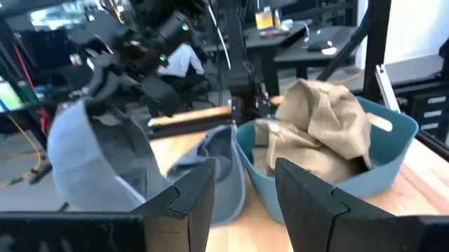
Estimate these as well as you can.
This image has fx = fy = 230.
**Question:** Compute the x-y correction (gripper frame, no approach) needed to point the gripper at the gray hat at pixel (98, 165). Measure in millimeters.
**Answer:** Left: 151 millimeters; down: 68 millimeters.

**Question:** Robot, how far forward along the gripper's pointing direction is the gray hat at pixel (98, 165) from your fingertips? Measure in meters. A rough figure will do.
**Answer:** 0.12 meters.

